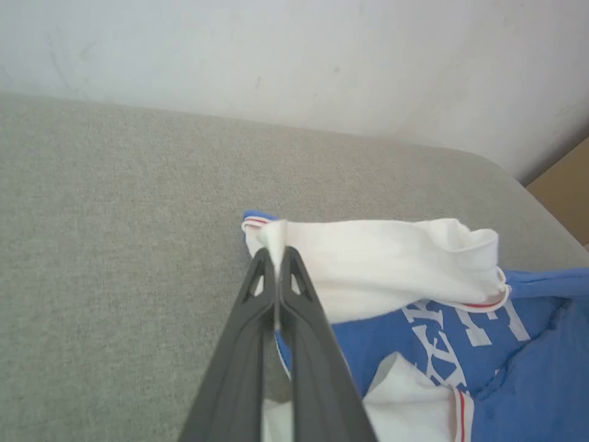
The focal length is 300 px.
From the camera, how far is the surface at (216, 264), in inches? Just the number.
8.0
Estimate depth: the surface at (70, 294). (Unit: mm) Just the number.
160
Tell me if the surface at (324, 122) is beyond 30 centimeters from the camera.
yes
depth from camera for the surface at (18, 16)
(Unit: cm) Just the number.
30.9
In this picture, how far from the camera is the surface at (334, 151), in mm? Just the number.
393
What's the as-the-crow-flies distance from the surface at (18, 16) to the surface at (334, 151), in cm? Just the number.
39.4
